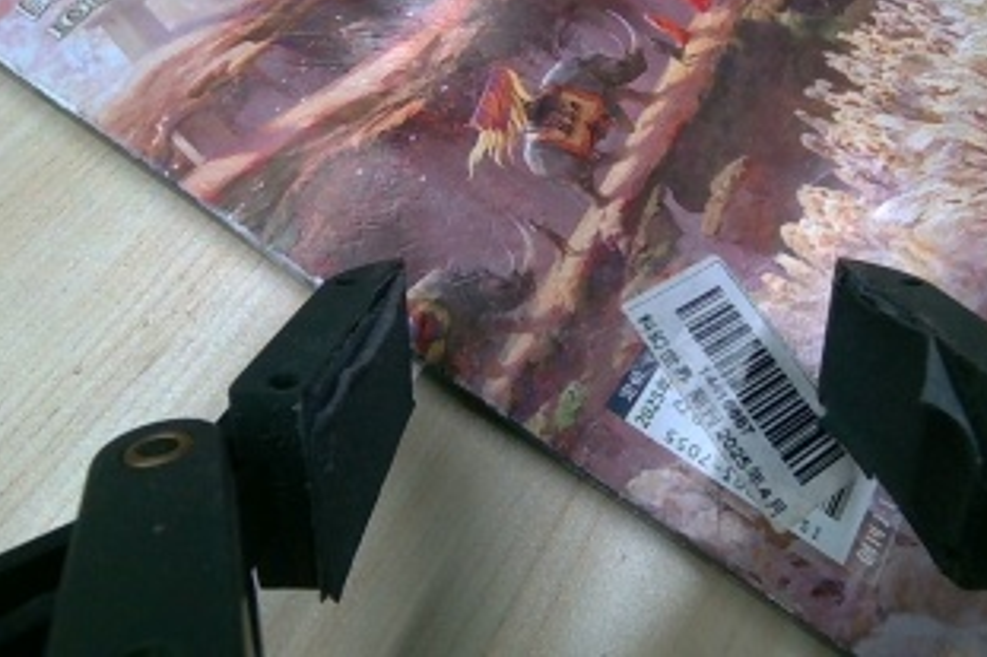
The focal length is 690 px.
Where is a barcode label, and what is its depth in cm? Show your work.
Position in the image: (741, 382)
Endpoints: (671, 281), (819, 502)
Apparent size = sqrt((819 - 671)**2 + (502 - 281)**2) = 266 px
Actual size ~ 4.3 cm
Depth = focal length * actual size / apparent size = 690 * 4.3 / 266 = 11.2 cm
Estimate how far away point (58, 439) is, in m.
0.101
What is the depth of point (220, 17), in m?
0.136
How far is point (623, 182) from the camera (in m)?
0.129
